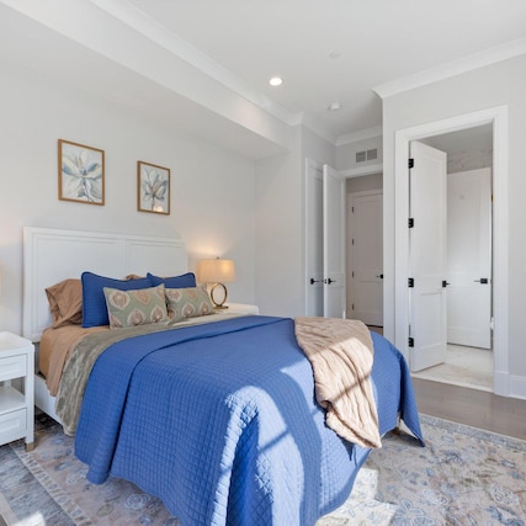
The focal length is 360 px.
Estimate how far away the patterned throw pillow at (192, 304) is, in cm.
289.1
